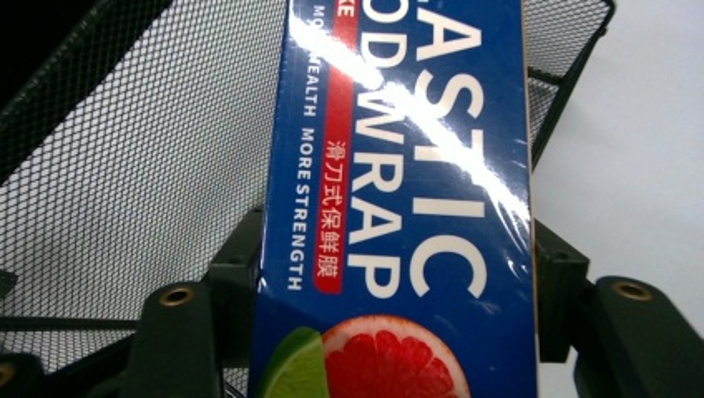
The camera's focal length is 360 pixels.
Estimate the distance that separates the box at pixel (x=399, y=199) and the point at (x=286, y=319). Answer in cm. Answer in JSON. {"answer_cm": 3.1}
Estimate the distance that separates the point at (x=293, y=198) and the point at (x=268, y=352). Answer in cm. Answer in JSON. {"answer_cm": 2.9}
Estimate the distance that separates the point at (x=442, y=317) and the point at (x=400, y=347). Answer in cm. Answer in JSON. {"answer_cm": 0.9}
